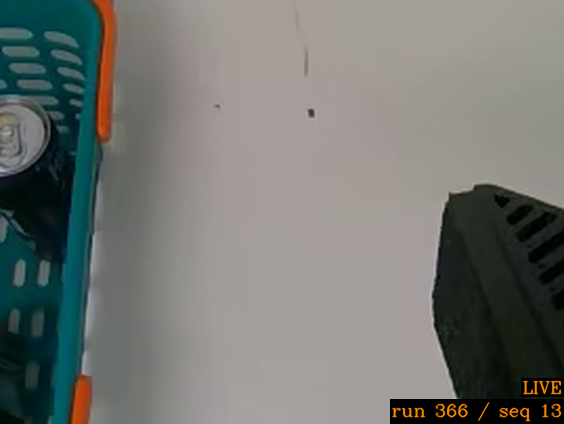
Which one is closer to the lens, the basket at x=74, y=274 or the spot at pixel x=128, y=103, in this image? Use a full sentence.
Of the spot at pixel x=128, y=103 and the basket at x=74, y=274, the one nearer the lens is the basket at x=74, y=274.
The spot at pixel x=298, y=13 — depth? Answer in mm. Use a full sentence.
In this image, the depth of the spot at pixel x=298, y=13 is roughly 530 mm.
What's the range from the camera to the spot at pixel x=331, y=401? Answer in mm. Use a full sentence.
From the viewpoint of this photo, the spot at pixel x=331, y=401 is 439 mm away.
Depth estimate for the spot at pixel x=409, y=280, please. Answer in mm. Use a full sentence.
The spot at pixel x=409, y=280 sits 463 mm from the camera.
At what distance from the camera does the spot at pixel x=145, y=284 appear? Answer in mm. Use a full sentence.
The depth of the spot at pixel x=145, y=284 is 461 mm.
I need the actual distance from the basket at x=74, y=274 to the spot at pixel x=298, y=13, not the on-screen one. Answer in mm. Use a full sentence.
The distance from the basket at x=74, y=274 to the spot at pixel x=298, y=13 is 238 mm.
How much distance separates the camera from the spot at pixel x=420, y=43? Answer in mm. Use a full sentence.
From where the picture was taken, the spot at pixel x=420, y=43 is about 522 mm away.
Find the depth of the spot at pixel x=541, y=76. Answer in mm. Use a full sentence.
The distance from the camera to the spot at pixel x=541, y=76 is 512 mm.
